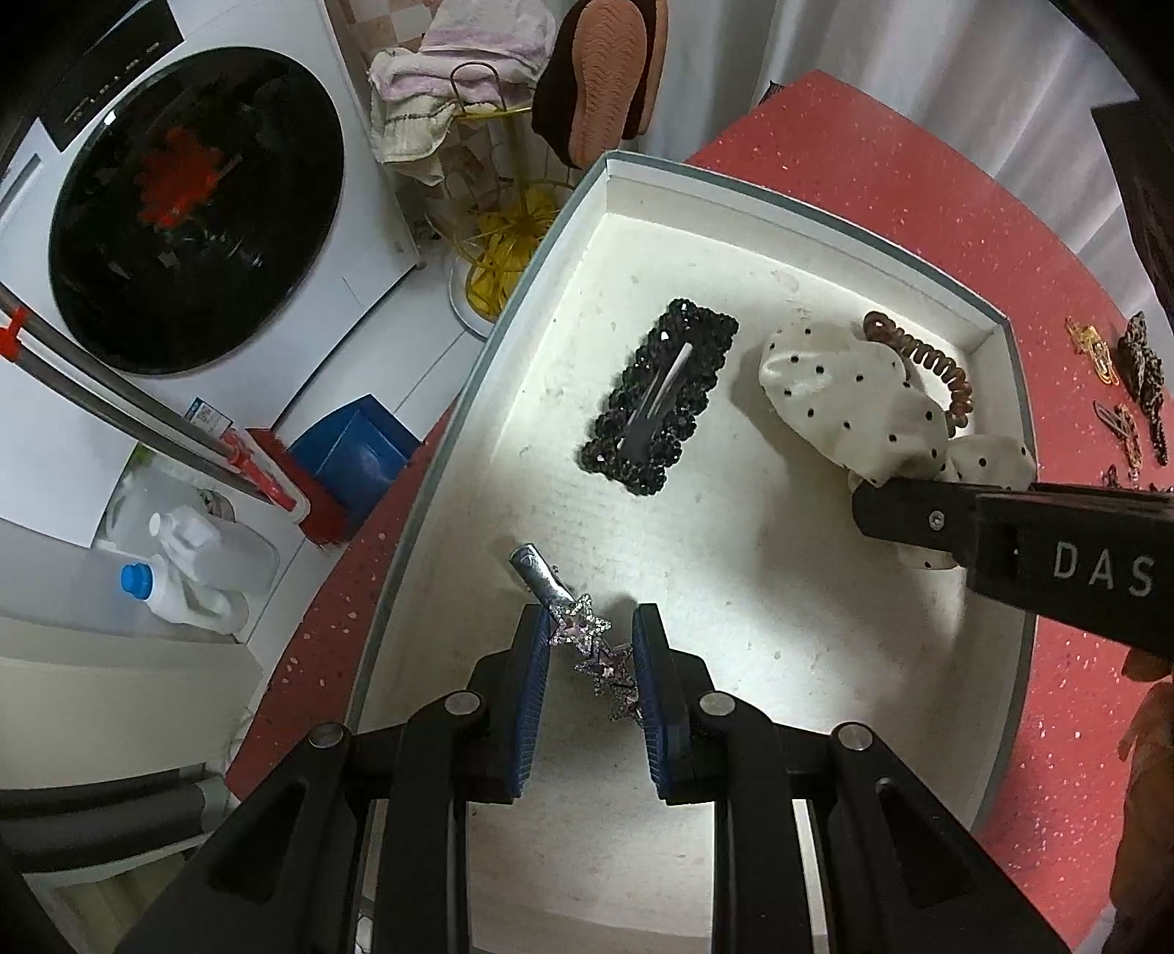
Operator: Check whether the black beaded clip measures more than 4.4 cm from side to side.
Robot: No.
Operator: Range to the black beaded clip?
Robot: It's 14.8 cm away.
